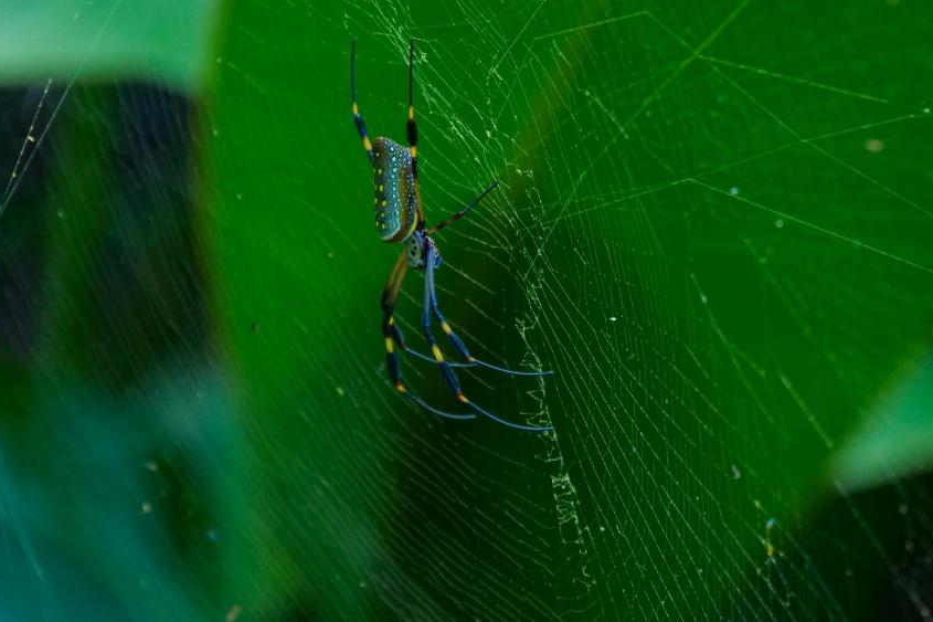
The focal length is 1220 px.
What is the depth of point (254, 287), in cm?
29.7
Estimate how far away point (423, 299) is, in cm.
29.9
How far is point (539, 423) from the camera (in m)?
0.277
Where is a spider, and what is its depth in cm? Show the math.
Location: (416, 253)
Edge pixels: (352, 41), (458, 418)
Size in the image = sqrt((458 - 352)^2 + (418 - 41)^2) = 392 px
Real size ≈ 9.0 cm
Distance from the camera = focal length * real size / size in the image = 1220 * 9.0 / 392 = 28.0 cm
